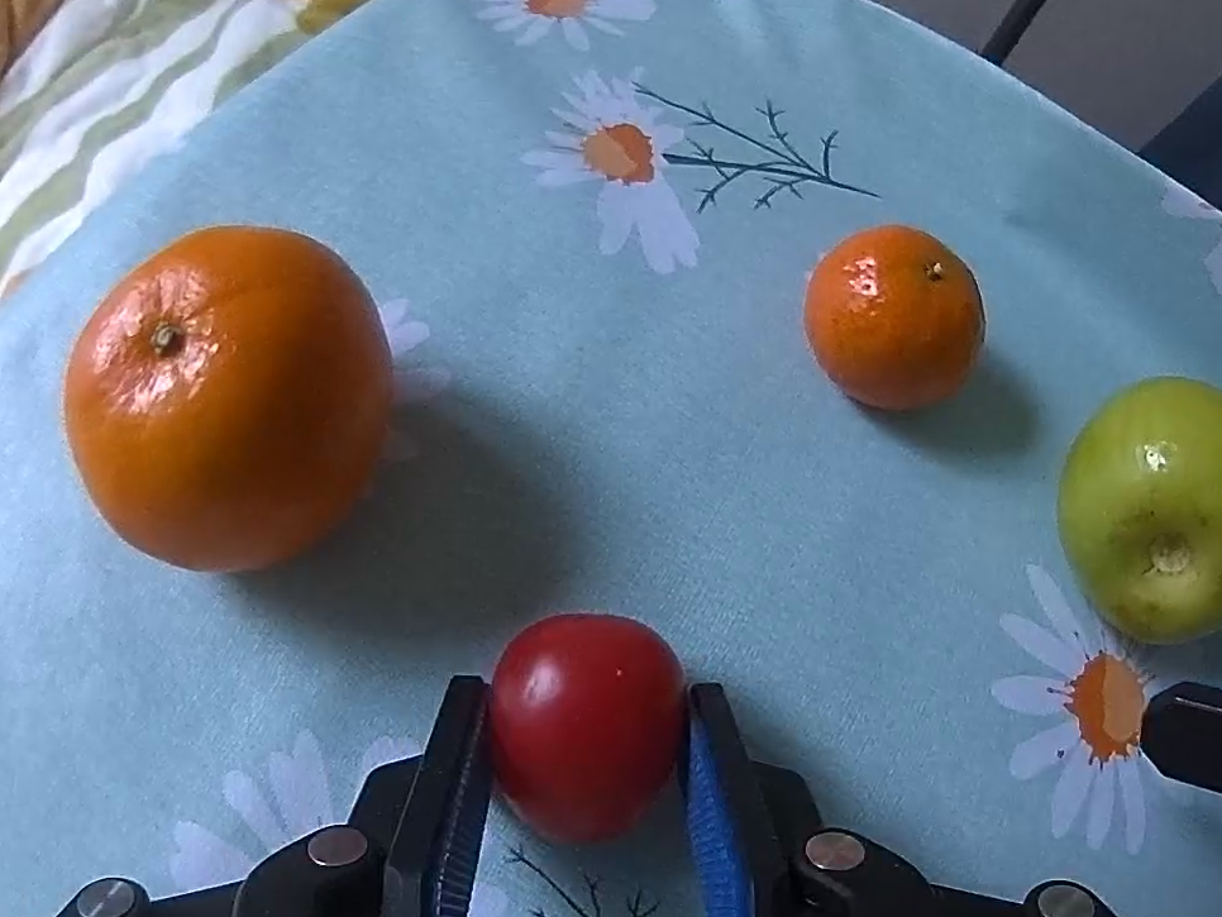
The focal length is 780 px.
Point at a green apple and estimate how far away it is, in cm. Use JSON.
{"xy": [1172, 506], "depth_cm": 11.0}
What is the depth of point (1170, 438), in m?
0.11
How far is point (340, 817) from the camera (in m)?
0.12
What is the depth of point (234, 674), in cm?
12.7
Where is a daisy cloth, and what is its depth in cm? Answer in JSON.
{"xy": [720, 516], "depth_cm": 14.4}
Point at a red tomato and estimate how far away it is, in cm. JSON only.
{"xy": [586, 743], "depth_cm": 10.2}
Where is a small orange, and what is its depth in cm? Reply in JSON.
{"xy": [894, 314], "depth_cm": 13.2}
